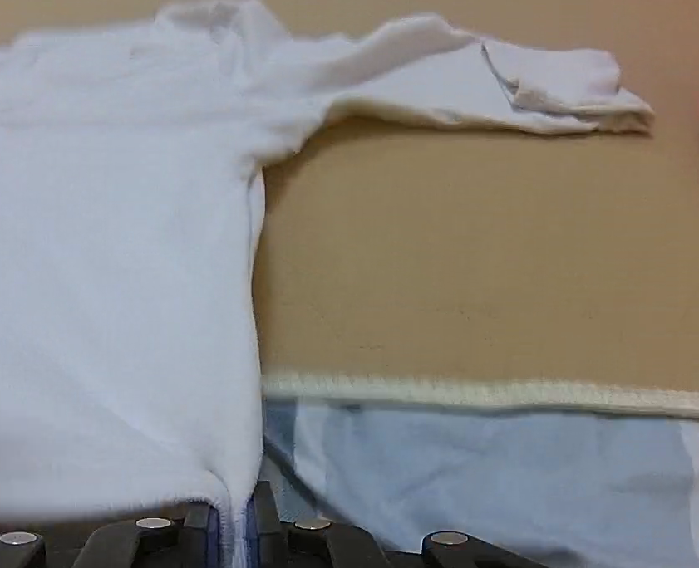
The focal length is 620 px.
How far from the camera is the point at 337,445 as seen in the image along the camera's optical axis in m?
0.30

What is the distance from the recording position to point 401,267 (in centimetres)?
37.5

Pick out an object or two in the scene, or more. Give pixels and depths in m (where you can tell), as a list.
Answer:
- light blue striped sheet [573, 506]: 0.280 m
- mat [530, 250]: 0.392 m
- shirt [8, 257]

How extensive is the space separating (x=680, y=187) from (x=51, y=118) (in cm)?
49.5

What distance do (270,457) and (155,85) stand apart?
12.07 inches

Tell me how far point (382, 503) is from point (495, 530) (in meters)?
0.06

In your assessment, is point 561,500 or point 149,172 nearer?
point 561,500

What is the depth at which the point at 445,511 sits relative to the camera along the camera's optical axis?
0.28 m

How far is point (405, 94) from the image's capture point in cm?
46.0

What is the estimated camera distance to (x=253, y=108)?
0.45 metres

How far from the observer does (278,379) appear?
32.0 centimetres

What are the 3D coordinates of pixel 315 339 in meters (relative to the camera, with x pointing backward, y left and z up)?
(-0.339, 0.018, -0.030)

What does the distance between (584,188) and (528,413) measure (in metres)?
0.20

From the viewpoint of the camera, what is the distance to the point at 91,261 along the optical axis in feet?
1.10

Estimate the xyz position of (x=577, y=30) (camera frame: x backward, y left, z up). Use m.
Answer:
(-0.611, -0.256, 0.277)

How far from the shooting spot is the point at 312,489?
0.916 ft

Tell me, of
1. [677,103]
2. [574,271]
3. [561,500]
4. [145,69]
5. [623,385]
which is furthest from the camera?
[677,103]

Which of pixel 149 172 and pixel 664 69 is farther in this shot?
pixel 664 69
